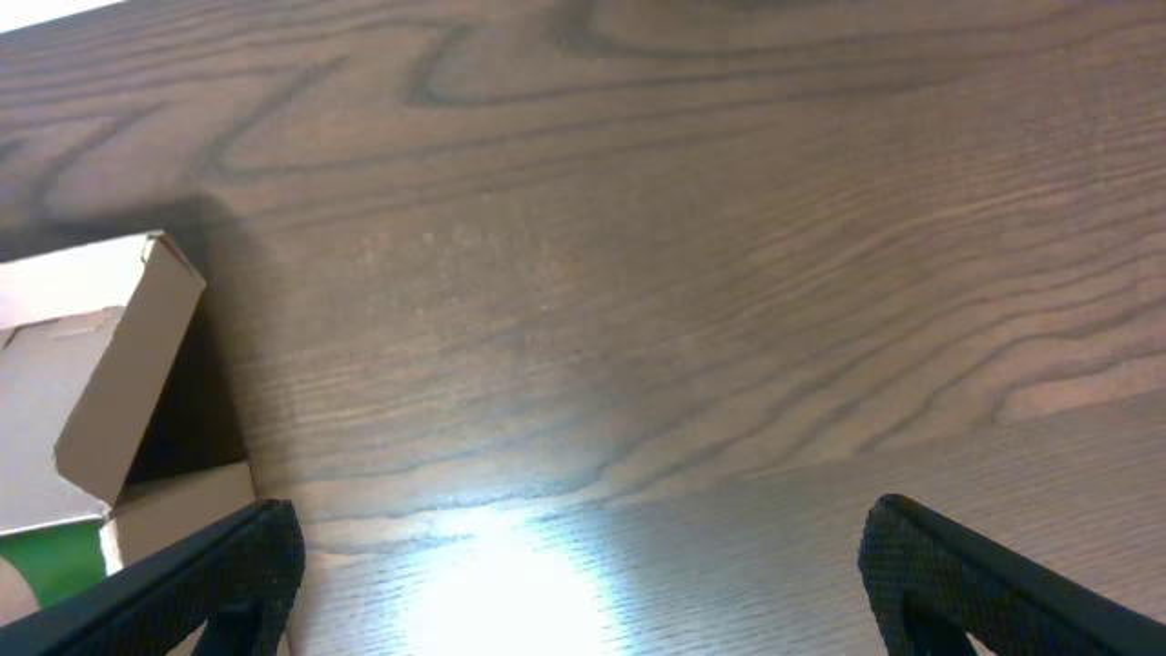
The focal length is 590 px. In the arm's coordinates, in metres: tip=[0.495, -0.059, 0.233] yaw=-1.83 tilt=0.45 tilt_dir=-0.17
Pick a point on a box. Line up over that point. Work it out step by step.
Box: pixel (99, 299)
Going straight down, the gripper lands at: (596, 394)
Error right in the image ≈ -0.272 m
Error up in the image ≈ 0.051 m
Image right, in the arm's axes = (cos(yaw), sin(yaw)) = (cos(-1.83), sin(-1.83)) = (-0.256, -0.967)
Image up, in the arm's axes = (-sin(yaw), cos(yaw)) = (0.967, -0.256)
Move = error right × image right + error up × image up = -0.272 × (-0.256, -0.967) + 0.051 × (0.967, -0.256) = (0.119, 0.250) m
Target = tip + move = (0.495, -0.059) + (0.119, 0.250) = (0.614, 0.191) m
Length of the move = √(0.119² + 0.250²) = 0.277 m
Lined up to begin with (within 0.02 m)? 0.277 ≥ 0.02, so no
